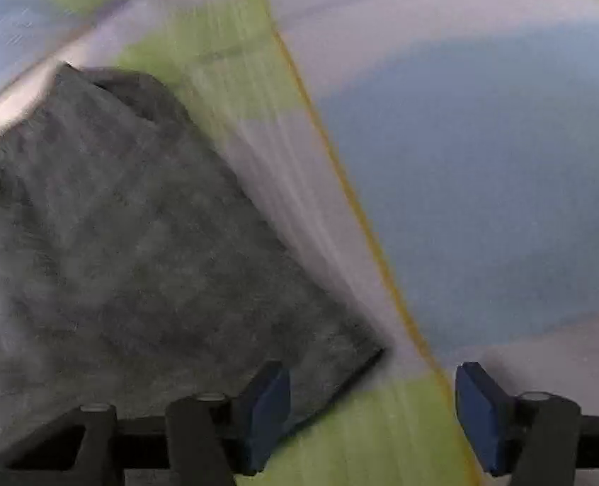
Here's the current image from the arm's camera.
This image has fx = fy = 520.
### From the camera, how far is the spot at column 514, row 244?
around 17.1 cm

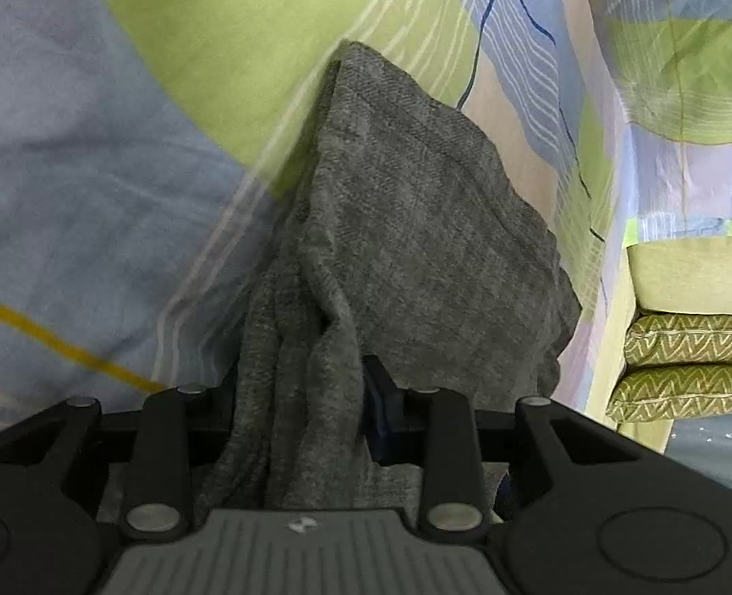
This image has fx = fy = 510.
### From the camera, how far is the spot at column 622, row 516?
around 6.1 cm

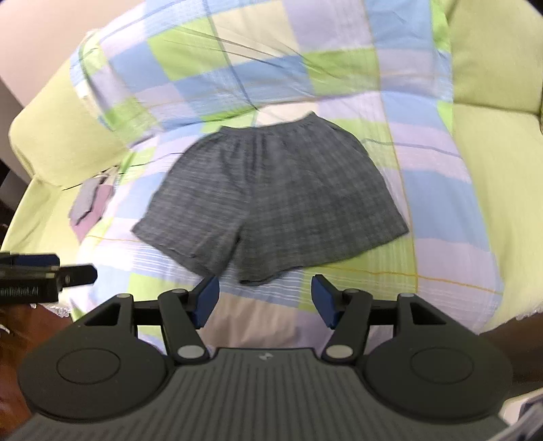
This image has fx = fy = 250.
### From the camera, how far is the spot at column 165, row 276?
around 41.9 cm

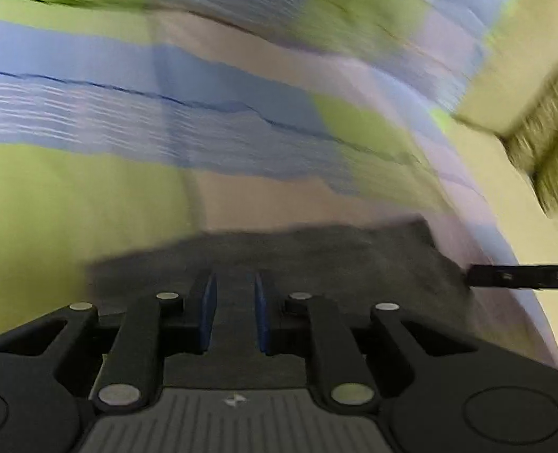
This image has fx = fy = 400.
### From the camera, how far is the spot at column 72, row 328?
around 7.8 cm

